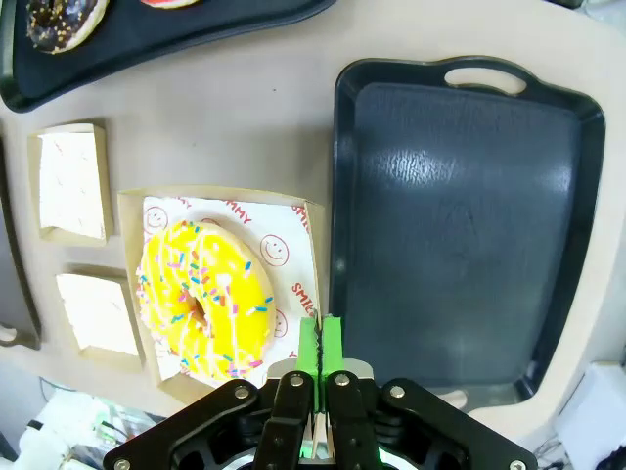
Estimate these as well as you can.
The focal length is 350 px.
Query: After setting the jaws for the black tray located at (466,185) and then reaching for the yellow donut, is the jaw gap too narrow or too wide?
1) too wide
2) too narrow
Result: 1) too wide
Query: Is a small cleared corner of the counter enough for the black tray located at (466,185) if it's enough for the yellow donut?
1) yes
2) no
Result: 2) no
Query: If the camera pans left, does the yellow donut leave the frame earlier or later than whatever is at the centre right now?
1) earlier
2) later
Result: 2) later
Query: If the robot grabbed at the view's centre and missed the black tray located at (466,185), on which side of the black tray located at (466,185) did that attempt land, right or left?
1) right
2) left
Result: 2) left
